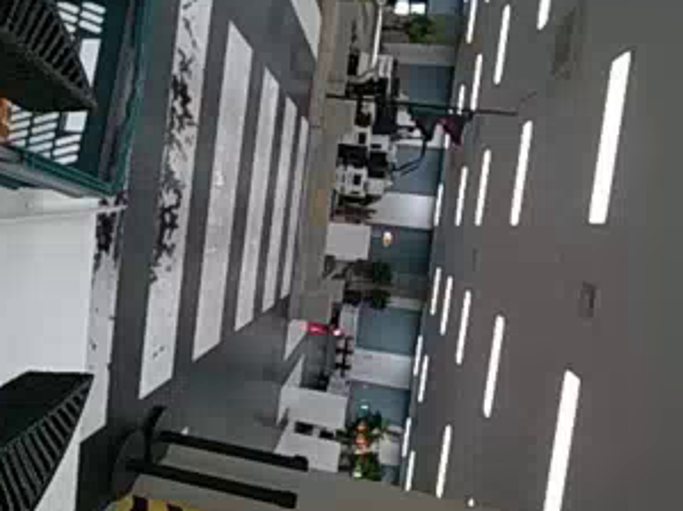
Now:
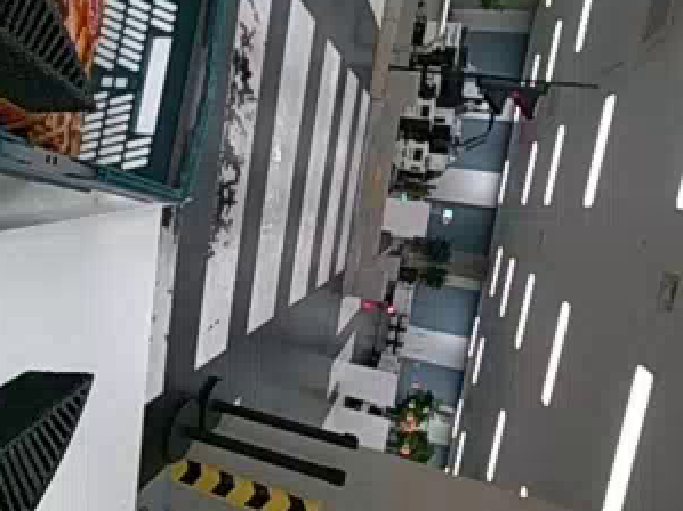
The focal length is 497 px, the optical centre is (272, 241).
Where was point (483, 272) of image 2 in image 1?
[423, 292]
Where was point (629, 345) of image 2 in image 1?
[559, 352]
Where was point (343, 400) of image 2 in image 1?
[294, 425]
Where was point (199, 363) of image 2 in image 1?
[144, 393]
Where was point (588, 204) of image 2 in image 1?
[514, 222]
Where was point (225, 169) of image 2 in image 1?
[165, 194]
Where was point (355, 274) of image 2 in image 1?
[300, 298]
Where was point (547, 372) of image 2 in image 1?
[486, 385]
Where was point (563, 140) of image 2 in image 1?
[489, 164]
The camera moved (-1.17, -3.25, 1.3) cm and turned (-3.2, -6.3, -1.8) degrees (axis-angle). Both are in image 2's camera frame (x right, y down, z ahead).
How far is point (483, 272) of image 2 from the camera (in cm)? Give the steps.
Match in image 1: (423, 292)
Lens distortion: small
With the camera's turn undone = (423, 292) rotated by (3.2, 6.3, 1.8) degrees = (483, 271)
Shift in y = 271 - 272 = -1 px, too small to triangulate
Estimated depth ≈ 1403.4 cm
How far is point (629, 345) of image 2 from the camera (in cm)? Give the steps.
Match in image 1: (559, 352)
Lens distortion: small
With the camera's turn undone = (559, 352) rotated by (3.2, 6.3, 1.8) degrees = (630, 341)
Shift in y = 341 - 345 = -4 px, too small to triangulate
Estimated depth ≈ 392.4 cm
